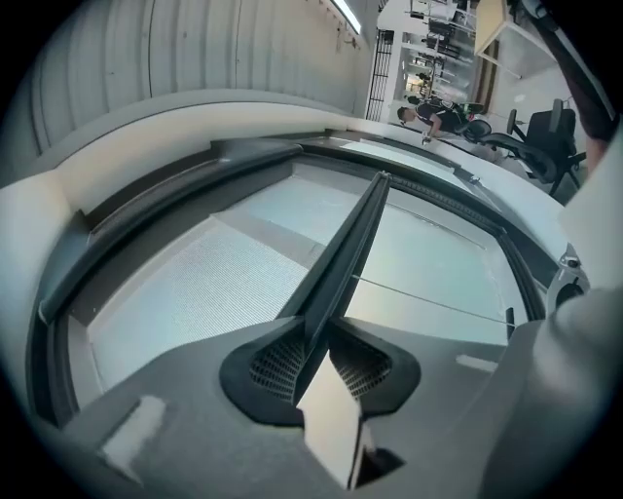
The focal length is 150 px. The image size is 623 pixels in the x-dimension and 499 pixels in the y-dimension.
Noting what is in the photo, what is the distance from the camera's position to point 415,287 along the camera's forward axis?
8.05 inches

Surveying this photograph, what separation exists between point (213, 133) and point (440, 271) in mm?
1250

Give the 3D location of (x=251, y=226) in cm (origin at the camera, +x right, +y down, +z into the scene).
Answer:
(-12.7, -3.5, 28.6)

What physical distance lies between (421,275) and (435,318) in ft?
0.259

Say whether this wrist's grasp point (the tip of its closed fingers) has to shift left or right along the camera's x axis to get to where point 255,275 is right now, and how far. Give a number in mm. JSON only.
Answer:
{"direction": "left", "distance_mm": 95}

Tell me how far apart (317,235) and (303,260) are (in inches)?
2.72

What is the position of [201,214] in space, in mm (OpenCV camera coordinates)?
(-243, -62, 268)

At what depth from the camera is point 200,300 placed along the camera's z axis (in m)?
0.169

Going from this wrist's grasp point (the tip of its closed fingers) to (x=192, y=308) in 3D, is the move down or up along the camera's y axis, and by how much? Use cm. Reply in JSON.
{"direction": "down", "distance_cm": 3.7}

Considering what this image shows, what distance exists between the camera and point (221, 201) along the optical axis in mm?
302

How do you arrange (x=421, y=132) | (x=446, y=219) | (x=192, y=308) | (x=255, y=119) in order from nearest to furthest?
1. (x=192, y=308)
2. (x=446, y=219)
3. (x=255, y=119)
4. (x=421, y=132)

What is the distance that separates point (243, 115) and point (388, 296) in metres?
1.313

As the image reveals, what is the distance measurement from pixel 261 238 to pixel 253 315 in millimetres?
142

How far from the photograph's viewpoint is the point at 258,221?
0.299m

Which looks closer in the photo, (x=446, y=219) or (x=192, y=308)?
(x=192, y=308)

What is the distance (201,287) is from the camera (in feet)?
0.602

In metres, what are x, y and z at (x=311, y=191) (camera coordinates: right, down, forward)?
(-0.005, -0.158, 0.428)

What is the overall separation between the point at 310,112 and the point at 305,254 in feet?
6.136

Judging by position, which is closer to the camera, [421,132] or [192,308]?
[192,308]

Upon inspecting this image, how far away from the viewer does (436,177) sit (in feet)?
1.129

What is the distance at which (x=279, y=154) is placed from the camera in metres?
0.406

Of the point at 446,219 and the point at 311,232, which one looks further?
the point at 446,219

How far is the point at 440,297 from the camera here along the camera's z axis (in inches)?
7.39

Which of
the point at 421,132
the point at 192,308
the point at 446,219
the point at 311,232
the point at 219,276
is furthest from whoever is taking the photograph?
the point at 421,132

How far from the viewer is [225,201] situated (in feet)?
1.024

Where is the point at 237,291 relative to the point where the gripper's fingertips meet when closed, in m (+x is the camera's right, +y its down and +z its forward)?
(-0.115, 0.014, 0.076)

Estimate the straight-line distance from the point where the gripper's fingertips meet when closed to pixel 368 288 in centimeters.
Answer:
11.6
